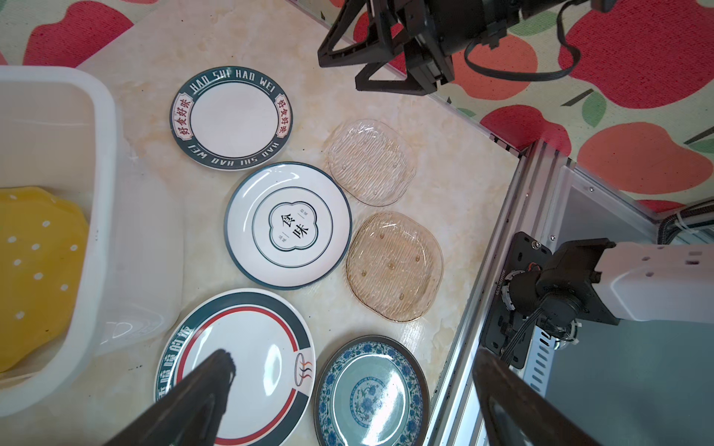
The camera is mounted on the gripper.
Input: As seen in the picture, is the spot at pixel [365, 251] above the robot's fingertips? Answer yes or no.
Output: Yes
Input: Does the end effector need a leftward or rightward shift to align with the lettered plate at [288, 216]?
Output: left
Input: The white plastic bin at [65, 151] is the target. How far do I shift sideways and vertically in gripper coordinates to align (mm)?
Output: left 300 / up 28
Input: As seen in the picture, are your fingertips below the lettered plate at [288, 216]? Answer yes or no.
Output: Yes
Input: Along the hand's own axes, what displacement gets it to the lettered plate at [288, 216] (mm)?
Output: left 91 / down 79 / forward 279
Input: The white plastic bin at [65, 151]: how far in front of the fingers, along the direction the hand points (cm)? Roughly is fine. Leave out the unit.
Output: 21
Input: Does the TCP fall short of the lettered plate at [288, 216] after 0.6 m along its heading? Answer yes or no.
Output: No
